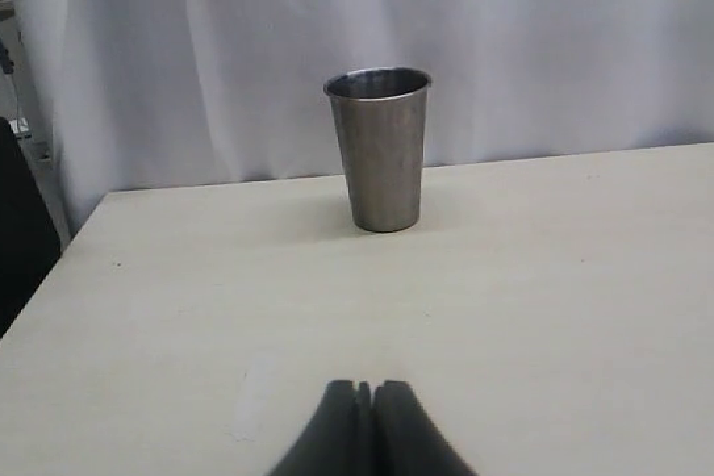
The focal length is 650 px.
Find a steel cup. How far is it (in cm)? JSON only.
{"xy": [383, 146], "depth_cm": 52.6}
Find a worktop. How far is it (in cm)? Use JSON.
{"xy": [617, 329], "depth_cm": 43.1}
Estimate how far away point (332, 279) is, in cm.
51.7
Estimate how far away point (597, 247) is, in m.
0.523
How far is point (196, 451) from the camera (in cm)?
37.0
